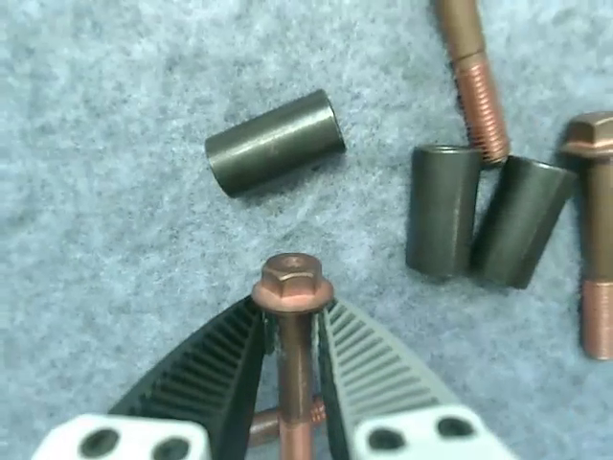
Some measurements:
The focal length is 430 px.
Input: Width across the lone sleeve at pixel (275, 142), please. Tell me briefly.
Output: I'd say 16 millimeters.
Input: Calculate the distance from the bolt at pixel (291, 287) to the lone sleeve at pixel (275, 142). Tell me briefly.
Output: My estimate is 37 millimeters.
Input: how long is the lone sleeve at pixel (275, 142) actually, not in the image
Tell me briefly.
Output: It measures roughly 34 millimeters.
